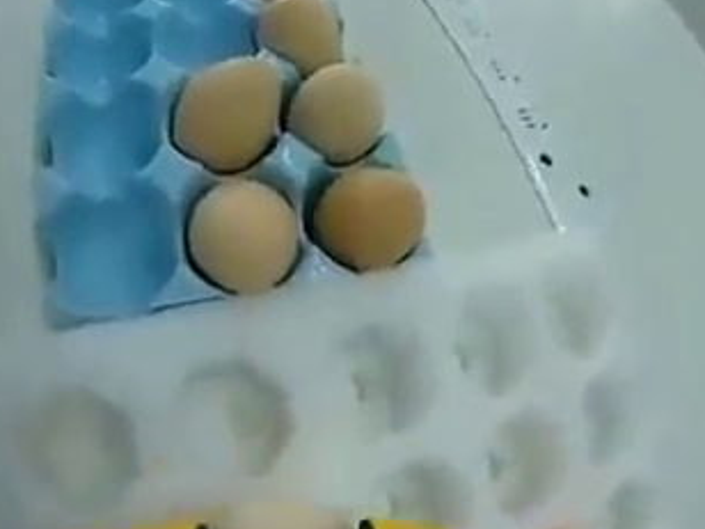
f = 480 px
How far should the jaws open to grab the pale tan egg @ x=243, y=223? Answer: around 3.8 cm
Find the distance between the pale tan egg @ x=243, y=223 and the camera. Answer: around 16.2 cm
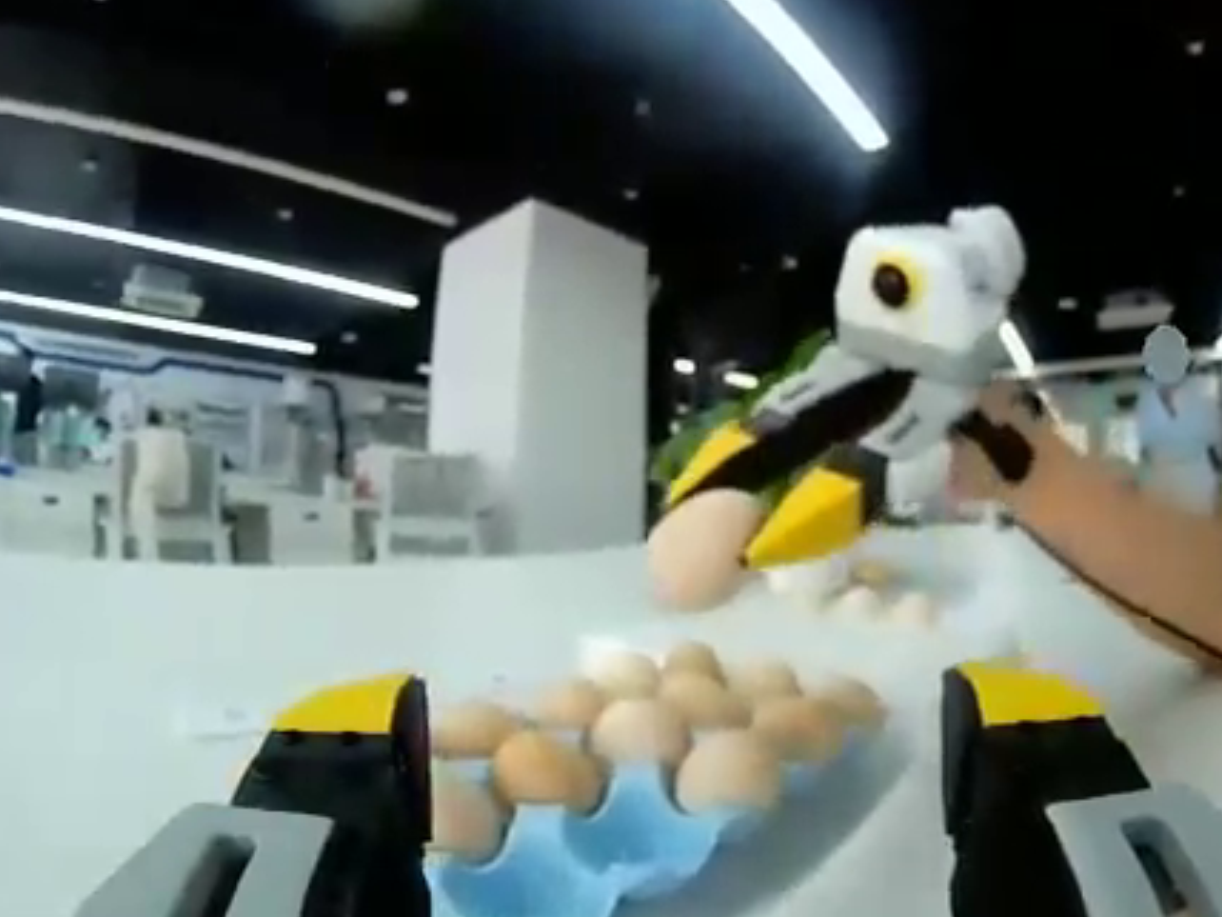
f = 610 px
How far should the jaws open to grab the brown egg @ x=695, y=544? Answer: around 3.4 cm
Find the distance between the brown egg @ x=695, y=544 and the camera. Answer: around 21.8 cm
